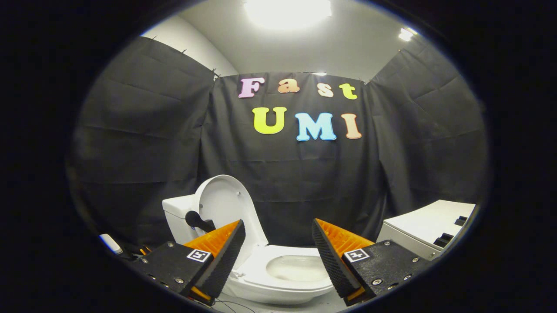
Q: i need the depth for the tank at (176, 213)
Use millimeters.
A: 283
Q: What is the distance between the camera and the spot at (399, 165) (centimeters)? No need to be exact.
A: 86
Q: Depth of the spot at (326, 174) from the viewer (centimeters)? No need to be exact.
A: 112
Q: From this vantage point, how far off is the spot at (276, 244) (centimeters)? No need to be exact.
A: 108
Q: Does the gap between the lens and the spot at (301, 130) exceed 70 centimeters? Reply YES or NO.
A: YES
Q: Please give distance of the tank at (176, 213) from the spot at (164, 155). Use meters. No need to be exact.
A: 0.82
